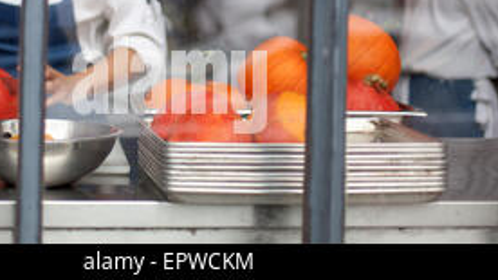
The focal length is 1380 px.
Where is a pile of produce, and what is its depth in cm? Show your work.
Position in the image: (278, 91)
Edge pixels: (152, 125), (399, 58)
Apparent size = √((399 − 152)² + (125 − 58)²) = 256 px
True size ≈ 57.6 cm
Depth = focal length × true size ÷ apparent size = 1380 × 57.6 ÷ 256 = 310.5 cm
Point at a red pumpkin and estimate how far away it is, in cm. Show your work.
Position in the image: (199, 120)
Edge pixels: (152, 123), (239, 118)
Apparent size = √((239 − 152)² + (123 − 118)²) = 87 px
True size ≈ 18.7 cm
Depth = focal length × true size ÷ apparent size = 1380 × 18.7 ÷ 87 = 296.6 cm
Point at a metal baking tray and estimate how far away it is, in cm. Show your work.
Position in the image: (284, 170)
Edge pixels: (143, 170), (446, 167)
Apparent size = √((446 − 143)² + (170 − 167)²) = 303 px
True size ≈ 62.7 cm
Depth = focal length × true size ÷ apparent size = 1380 × 62.7 ÷ 303 = 285.6 cm
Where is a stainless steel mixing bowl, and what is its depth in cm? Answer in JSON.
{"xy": [56, 156], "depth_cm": 292.5}
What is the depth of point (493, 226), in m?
2.96
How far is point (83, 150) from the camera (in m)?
2.95
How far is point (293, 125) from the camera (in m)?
2.92
